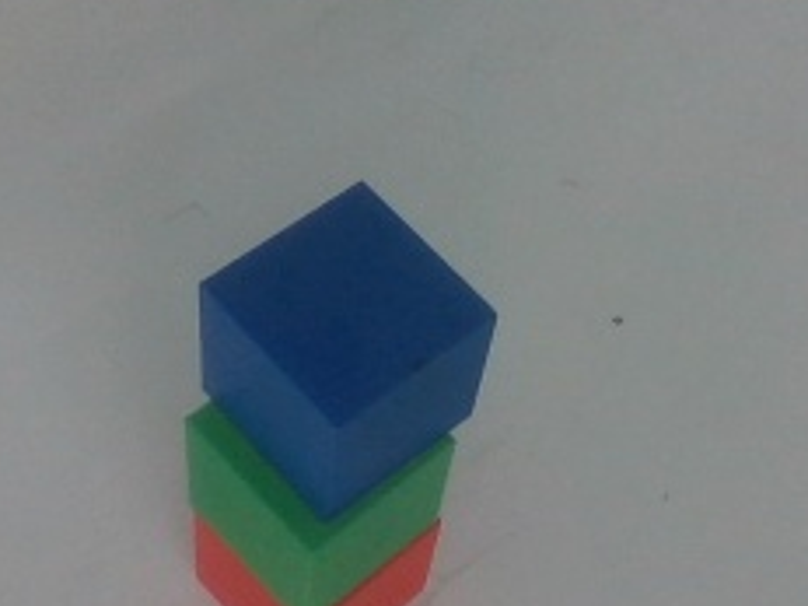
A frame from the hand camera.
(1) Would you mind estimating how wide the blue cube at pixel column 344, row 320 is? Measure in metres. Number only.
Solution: 0.066
